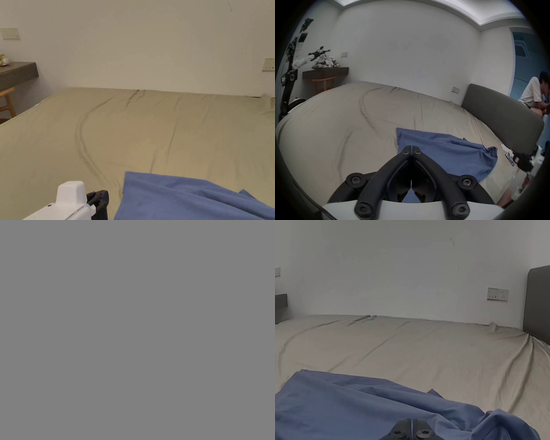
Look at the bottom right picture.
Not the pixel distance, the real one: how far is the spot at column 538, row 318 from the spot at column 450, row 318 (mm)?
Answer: Close to 670 mm.
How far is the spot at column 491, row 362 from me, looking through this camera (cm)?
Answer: Close to 63.8 cm.
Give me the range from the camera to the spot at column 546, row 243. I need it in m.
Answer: Around 1.116 m.
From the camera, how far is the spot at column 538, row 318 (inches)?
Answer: Depth: 40.8 in.
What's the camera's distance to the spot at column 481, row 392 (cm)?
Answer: Looks like 43.8 cm.
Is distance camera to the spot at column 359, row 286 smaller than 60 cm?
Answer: no
